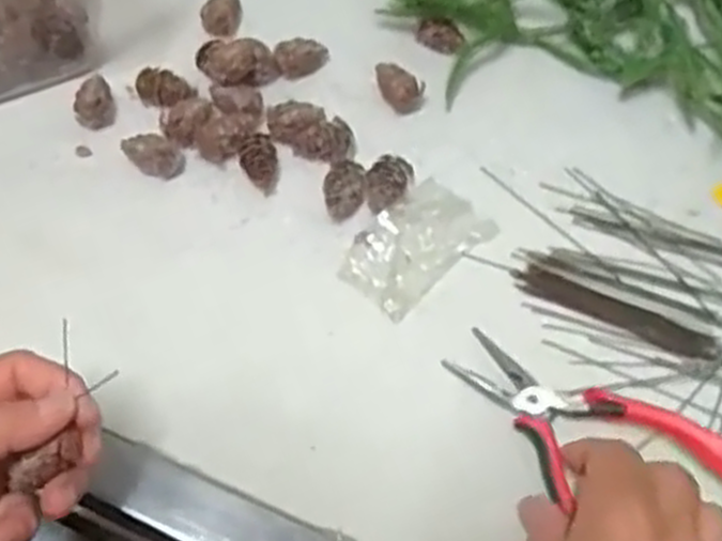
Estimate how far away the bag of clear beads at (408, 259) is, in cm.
47.9
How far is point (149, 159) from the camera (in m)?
0.49
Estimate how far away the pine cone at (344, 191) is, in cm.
48.8
